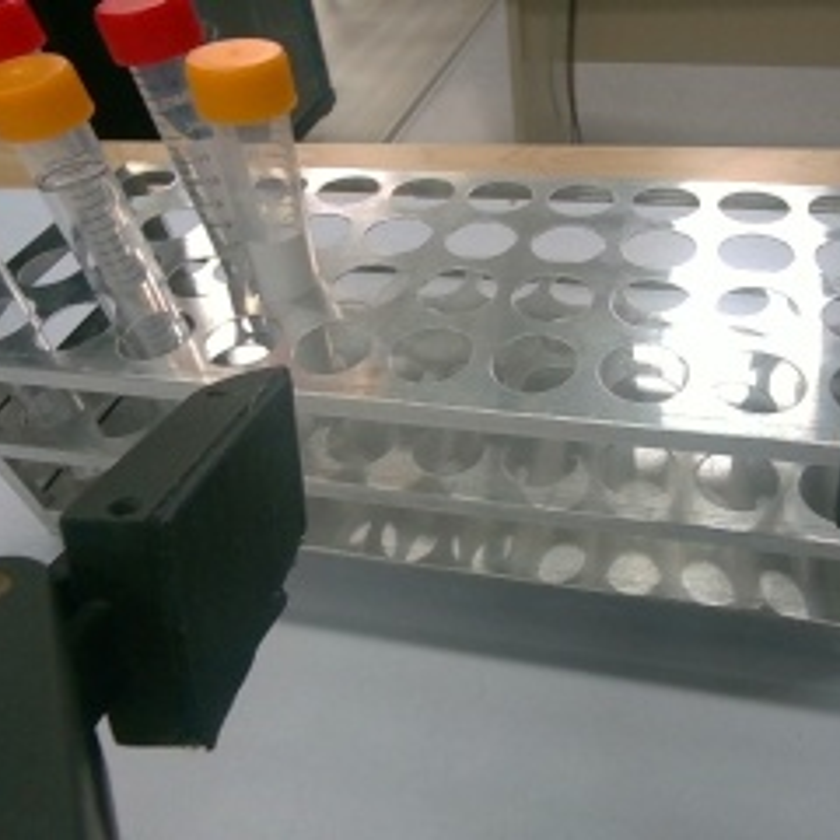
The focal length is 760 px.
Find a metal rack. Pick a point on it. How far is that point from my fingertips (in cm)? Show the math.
Where the fingertips would meet: at (578, 464), depth ~ 11.2 cm
Metal rack: at (572, 355), depth ~ 16.7 cm
Ahead = object depth - fingertip depth = 16.7 - 11.2 = 5.5 cm
Right of the fingertips ~ 0.3 cm
Down from the fingertips ~ -2.1 cm
Straight-line distance = sqrt(ahead**2 + right**2 + down**2) = sqrt(5.5**2 + 0.3**2 + (-2.1)**2) = 5.9 cm
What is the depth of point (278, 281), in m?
0.186
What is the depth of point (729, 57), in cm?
136.0
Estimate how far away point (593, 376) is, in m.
0.160
